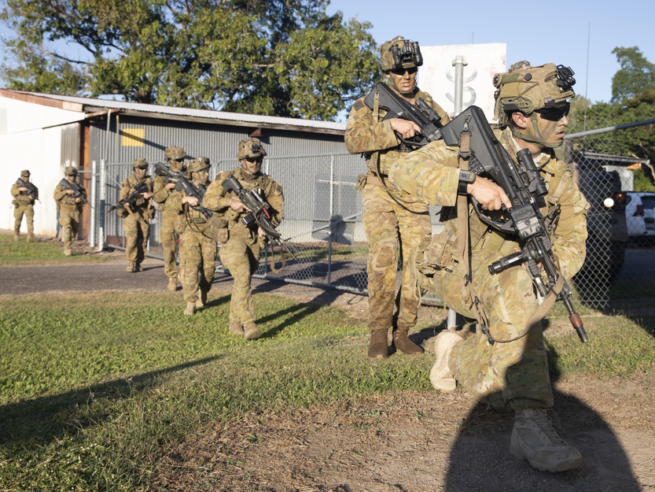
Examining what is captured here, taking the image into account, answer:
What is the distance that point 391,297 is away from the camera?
19.4 ft

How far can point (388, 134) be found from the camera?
558cm

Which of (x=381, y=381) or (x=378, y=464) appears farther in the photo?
(x=381, y=381)

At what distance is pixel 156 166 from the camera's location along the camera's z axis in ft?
35.1

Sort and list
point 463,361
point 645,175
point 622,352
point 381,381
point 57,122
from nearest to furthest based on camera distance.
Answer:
point 463,361 → point 381,381 → point 622,352 → point 57,122 → point 645,175

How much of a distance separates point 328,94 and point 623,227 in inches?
886

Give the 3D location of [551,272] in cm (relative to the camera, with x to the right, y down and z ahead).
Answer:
(119, 14, 366)

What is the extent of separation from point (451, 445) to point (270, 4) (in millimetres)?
34857

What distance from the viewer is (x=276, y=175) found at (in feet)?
65.3

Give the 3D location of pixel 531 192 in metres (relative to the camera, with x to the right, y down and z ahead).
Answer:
(1.08, -0.28, 3.64)

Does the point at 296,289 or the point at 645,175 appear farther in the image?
the point at 645,175

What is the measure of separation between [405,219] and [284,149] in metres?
16.9

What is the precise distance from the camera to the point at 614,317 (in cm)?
800

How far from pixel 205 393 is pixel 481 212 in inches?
83.7

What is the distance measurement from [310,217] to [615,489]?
16.8 metres

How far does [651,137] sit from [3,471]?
27133 millimetres

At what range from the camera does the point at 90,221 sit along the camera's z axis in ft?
62.6

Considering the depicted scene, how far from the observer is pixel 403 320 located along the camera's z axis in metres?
6.14

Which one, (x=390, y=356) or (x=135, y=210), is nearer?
(x=390, y=356)

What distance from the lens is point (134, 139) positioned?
2035cm

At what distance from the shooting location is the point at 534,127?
12.7 feet

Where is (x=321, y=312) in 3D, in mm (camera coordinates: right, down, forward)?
(-72, 880, 9311)

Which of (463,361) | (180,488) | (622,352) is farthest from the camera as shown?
(622,352)
